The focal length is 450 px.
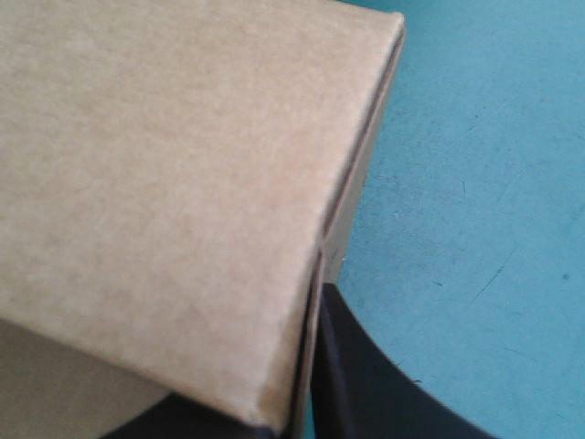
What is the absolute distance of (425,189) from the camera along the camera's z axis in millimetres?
292

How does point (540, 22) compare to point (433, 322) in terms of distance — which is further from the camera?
point (540, 22)

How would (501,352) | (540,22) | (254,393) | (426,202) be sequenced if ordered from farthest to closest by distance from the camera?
(540,22) → (426,202) → (501,352) → (254,393)

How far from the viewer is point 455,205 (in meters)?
0.287

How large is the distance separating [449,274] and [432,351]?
0.046m

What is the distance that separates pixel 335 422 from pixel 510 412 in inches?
8.68

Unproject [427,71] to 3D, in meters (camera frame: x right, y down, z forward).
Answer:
(0.098, -0.091, 0.327)

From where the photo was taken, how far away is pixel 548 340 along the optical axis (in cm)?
25.4

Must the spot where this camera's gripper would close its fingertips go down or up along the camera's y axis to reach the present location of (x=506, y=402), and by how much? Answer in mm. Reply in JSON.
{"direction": "down", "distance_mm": 77}

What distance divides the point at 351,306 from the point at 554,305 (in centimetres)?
11.6

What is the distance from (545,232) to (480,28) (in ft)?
0.527

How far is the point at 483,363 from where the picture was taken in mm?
251

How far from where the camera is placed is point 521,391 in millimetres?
245

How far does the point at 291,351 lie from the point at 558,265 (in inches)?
9.36

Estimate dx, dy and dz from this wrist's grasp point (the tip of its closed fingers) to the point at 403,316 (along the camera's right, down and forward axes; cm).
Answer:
(6.3, 3.6, 14.0)

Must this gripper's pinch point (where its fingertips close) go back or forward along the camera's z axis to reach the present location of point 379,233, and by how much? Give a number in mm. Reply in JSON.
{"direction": "forward", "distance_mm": 159}

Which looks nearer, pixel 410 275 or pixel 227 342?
pixel 227 342

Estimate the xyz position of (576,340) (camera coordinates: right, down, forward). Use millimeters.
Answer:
(159, 79, 254)

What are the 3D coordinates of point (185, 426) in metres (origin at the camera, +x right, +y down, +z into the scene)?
(-0.014, 0.030, 0.060)

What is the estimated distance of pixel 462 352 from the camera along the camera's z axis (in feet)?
0.833

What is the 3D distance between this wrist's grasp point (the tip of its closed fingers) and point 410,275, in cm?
16.5

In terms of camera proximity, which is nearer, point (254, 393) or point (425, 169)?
point (254, 393)

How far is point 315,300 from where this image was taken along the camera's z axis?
0.105m

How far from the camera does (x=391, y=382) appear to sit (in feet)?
0.248

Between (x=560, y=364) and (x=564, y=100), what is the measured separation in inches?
6.90

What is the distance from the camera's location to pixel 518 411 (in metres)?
0.242

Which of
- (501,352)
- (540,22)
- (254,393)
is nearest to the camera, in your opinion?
(254,393)
